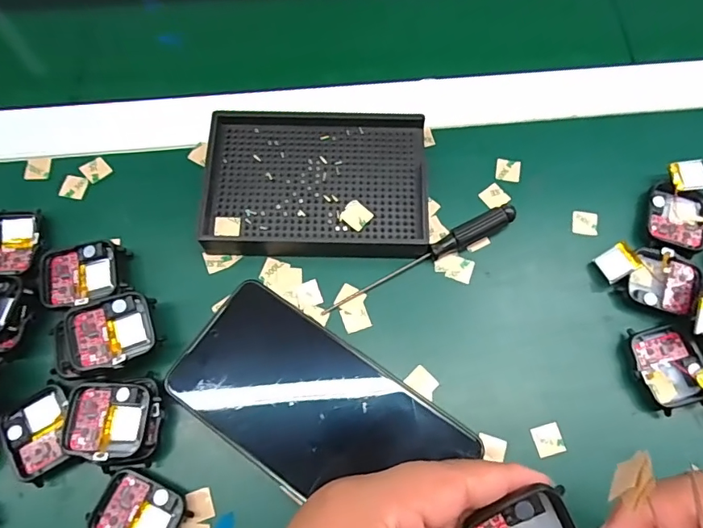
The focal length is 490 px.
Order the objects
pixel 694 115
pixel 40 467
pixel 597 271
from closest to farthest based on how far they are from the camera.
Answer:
pixel 40 467
pixel 597 271
pixel 694 115

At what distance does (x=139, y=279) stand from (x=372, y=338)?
146mm

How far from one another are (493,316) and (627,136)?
6.50 inches

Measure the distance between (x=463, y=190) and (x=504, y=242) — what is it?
43 millimetres

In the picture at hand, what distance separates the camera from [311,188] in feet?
1.007

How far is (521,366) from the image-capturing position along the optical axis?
0.284m

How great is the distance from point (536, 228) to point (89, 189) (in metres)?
0.292

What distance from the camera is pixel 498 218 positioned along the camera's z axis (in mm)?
299

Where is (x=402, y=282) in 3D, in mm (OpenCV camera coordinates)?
(32, 11, 300)

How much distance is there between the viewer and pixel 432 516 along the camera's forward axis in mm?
174

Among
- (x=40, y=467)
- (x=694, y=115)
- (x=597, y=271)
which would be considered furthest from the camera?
(x=694, y=115)

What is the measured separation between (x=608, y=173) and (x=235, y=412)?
279 mm

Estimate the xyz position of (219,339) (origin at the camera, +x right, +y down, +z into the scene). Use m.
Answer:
(-0.074, 0.042, 0.277)

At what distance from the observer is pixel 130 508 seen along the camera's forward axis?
9.98 inches

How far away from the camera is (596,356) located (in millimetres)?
283

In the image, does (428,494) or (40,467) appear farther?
(40,467)

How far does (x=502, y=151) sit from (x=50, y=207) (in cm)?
29.6

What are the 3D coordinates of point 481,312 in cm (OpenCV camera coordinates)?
(7.9, 2.9, 29.5)

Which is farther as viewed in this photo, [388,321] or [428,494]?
[388,321]

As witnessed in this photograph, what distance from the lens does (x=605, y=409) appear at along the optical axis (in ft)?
0.894

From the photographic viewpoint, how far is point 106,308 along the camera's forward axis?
0.887 feet

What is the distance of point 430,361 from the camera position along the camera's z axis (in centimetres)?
28.4

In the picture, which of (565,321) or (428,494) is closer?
(428,494)
